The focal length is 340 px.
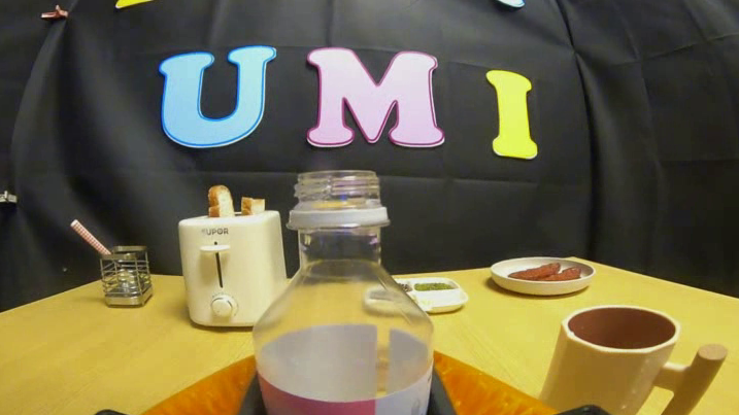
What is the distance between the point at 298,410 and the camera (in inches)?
3.39

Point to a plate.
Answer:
(541,275)

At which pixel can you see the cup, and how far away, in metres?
[611,361], 0.124 metres

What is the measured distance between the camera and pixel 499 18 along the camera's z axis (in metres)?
0.912

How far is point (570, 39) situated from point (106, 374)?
5.302 feet

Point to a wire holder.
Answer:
[126,277]

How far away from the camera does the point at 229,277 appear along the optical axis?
0.361 m

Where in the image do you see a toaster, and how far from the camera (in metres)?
(231, 270), 0.361 metres

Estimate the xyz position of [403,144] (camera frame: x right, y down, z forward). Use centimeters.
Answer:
(8.4, -17.5, 80.7)

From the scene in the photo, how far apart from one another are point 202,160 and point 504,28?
1.028m

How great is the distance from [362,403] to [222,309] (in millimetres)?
329

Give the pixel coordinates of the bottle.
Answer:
[345,347]

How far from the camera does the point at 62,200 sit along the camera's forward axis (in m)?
0.596

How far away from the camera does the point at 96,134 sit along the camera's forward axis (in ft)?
2.041

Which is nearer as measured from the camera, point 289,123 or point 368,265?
point 368,265

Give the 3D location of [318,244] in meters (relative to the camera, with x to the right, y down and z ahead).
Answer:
(-0.015, 0.013, 0.101)

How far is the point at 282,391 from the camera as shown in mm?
88

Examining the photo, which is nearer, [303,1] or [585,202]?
[303,1]

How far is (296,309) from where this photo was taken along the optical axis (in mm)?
97

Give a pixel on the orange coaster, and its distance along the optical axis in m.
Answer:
(490, 391), 0.097 m

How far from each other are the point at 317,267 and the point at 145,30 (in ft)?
3.267

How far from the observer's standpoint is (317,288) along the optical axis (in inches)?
3.89

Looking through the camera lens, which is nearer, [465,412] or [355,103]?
[465,412]
